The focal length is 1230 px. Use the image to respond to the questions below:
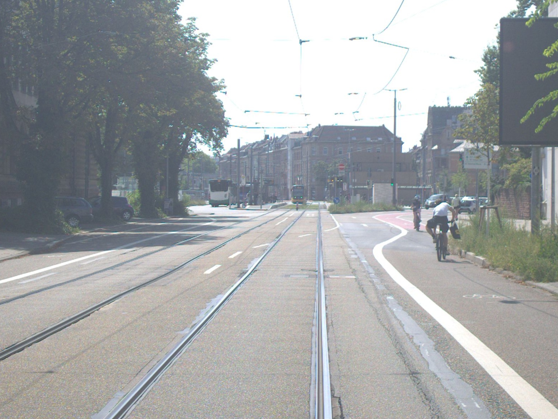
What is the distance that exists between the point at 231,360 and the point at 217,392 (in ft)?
6.77

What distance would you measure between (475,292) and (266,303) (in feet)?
14.5

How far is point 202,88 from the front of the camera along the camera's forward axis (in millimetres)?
65357

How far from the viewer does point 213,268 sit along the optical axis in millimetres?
25771

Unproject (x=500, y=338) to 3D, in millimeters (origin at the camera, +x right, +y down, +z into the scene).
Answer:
(2417, 1395, 13380)

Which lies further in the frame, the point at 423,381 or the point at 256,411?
the point at 423,381

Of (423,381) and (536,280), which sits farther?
(536,280)

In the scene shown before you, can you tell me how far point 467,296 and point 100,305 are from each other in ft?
19.6

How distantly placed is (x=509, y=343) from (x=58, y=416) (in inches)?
232

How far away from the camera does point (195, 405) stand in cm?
911

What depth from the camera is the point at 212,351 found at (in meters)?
12.2

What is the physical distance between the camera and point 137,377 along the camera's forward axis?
411 inches

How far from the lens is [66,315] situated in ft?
51.7

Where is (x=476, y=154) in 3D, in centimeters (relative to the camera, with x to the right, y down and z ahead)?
(719, -197, 4477)

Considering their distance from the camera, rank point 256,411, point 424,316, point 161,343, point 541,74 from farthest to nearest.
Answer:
point 541,74 > point 424,316 > point 161,343 > point 256,411

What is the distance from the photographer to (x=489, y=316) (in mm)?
15850

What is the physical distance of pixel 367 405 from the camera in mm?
9232

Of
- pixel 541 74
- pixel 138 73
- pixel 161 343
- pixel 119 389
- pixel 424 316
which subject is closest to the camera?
pixel 119 389

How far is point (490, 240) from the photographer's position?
107ft

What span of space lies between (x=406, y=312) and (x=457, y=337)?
10.4 ft

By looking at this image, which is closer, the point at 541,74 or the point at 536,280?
the point at 536,280

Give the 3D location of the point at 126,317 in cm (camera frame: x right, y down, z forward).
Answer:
(-190, 134, 1535)

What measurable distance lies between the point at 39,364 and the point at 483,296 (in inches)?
392
